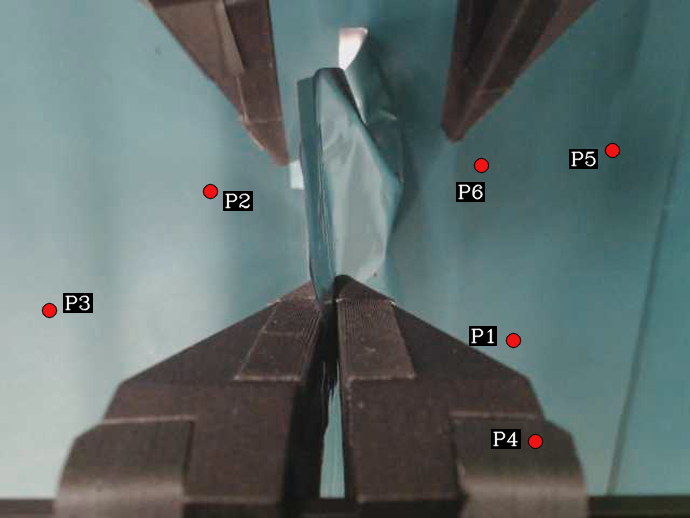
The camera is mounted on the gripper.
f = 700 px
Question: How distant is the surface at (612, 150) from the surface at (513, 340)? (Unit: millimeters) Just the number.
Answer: 94

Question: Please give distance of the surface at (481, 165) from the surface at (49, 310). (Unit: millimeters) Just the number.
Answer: 195

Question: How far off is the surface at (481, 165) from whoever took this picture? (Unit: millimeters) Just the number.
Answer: 288

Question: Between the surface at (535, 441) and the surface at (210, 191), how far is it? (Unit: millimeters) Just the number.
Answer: 228

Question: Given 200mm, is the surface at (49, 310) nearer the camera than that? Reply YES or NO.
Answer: NO

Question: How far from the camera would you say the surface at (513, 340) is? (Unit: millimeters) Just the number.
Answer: 322

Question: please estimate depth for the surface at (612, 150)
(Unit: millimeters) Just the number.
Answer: 287

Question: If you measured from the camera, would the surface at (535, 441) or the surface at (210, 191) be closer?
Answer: surface at (535, 441)

